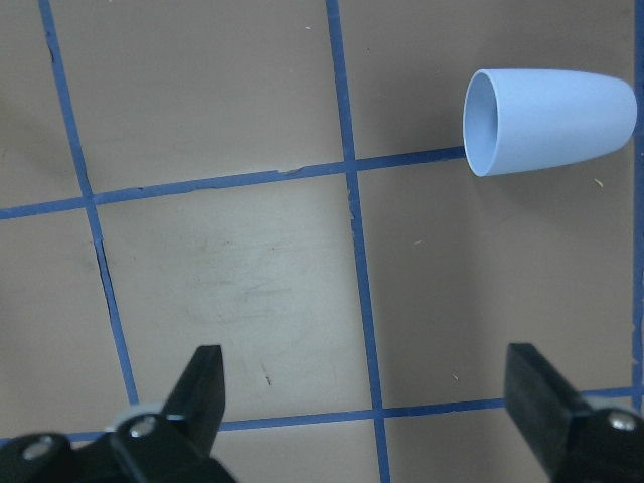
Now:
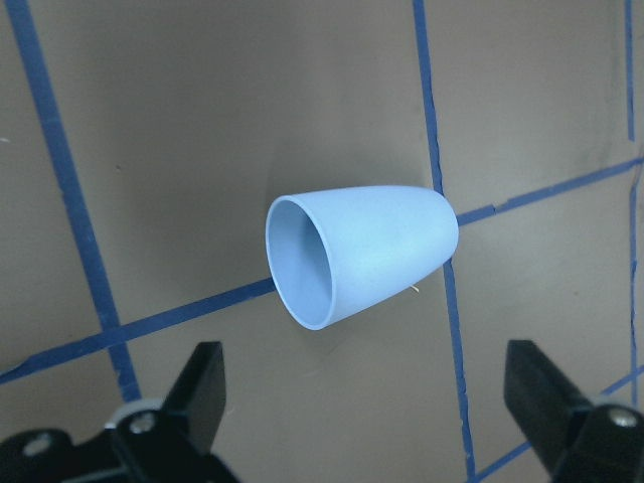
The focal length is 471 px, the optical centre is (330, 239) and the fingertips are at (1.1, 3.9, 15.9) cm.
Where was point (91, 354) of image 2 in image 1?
[335, 174]
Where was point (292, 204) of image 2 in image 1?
[485, 77]
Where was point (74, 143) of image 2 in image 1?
[345, 31]
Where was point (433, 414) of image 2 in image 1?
[601, 307]
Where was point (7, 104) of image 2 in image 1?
[312, 5]
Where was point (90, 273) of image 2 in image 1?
[342, 120]
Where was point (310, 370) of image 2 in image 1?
[486, 230]
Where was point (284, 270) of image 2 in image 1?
[474, 137]
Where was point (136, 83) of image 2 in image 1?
out of view
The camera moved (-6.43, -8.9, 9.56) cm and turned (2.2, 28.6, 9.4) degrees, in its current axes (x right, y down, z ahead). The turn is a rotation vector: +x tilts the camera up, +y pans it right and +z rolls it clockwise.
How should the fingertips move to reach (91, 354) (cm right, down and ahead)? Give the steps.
In image 1: (335, 174)
Lens distortion: small
Without the rotation = (335, 174) rotated by (-2.2, -28.6, -9.4) degrees = (70, 206)
Parallax in y = 206 - 354 = -148 px
Pixels from centre = 206 - 239 = -33 px
Depth = (focal length * move down - pixels from centre * move ahead) / parallax = (471 * (-8.9) - (-33) * 9.56) / (-148) = (-4191.9 - (-315.48)) / (-148) = -3876.42 / (-148) = 26.2 cm
Right of the camera = (x - centre x) * depth / focal length = (91 - 330) * 26.2 / 471 = -13.3 cm
Down from the camera = (y - centre y) * depth / focal length = (354 - 239) * 26.2 / 471 = 6.4 cm
From the fingertips = (right, down, depth) - fingertips = (-13.3, 6.4, 26.2) - (1.1, 3.9, 15.9) = (-14.4, 2.5, 10.3) cm
Would closing now pinch that exact spot? no
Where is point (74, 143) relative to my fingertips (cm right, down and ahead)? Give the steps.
In image 1: (345, 31)
Lens distortion: small
Without the rotation = (345, 31) rotated by (-2.2, -28.6, -9.4) degrees = (56, 47)
Parallax in y = 47 - 143 = -96 px
Pixels from centre = 47 - 239 = -192 px
Depth = (focal length * move down - pixels from centre * move ahead) / parallax = (471 * (-8.9) - (-192) * 9.56) / (-96) = (-4191.9 - (-1835.52)) / (-96) = -2356.38 / (-96) = 24.5 cm
Right of the camera = (x - centre x) * depth / focal length = (74 - 330) * 24.5 / 471 = -13.3 cm
Down from the camera = (y - centre y) * depth / focal length = (143 - 239) * 24.5 / 471 = -5.0 cm
From the fingertips = (right, down, depth) - fingertips = (-13.3, -5.0, 24.5) - (1.1, 3.9, 15.9) = (-14.4, -8.9, 8.6) cm
Would closing now pinch that exact spot? no
